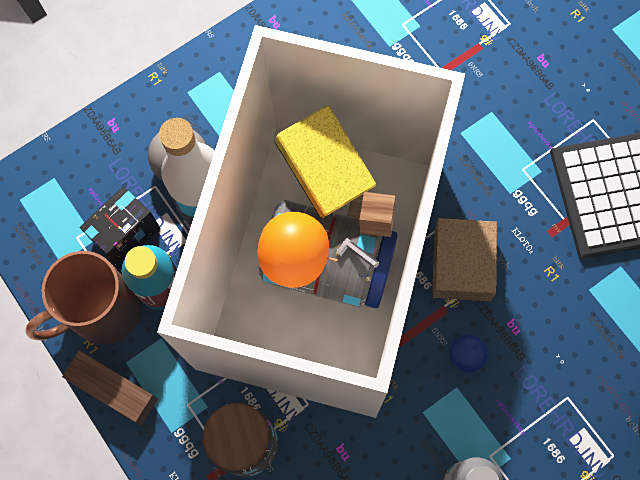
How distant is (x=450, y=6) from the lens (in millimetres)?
1104

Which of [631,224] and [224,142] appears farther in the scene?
[631,224]

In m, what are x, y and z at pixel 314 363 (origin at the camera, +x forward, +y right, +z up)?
(0.766, -0.005, -0.103)

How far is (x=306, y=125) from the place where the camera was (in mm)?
892

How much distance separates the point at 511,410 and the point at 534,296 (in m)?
0.127

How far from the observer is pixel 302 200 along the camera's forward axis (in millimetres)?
1035

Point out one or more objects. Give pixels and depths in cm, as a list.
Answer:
- jar (240, 439): 85.7 cm
- mug (85, 299): 100.6 cm

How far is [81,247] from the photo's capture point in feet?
3.369

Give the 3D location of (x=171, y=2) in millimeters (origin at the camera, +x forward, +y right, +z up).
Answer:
(2119, -343, 549)

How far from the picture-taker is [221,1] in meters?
2.118

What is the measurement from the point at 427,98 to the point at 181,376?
0.393 m

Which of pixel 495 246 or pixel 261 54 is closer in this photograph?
pixel 261 54

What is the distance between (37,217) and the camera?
103.8 centimetres

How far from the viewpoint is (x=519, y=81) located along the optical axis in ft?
3.528

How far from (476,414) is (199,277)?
1.110ft

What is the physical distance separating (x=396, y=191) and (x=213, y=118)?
0.755 feet

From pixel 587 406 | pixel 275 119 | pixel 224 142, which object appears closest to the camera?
pixel 224 142

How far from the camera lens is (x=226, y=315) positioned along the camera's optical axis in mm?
999
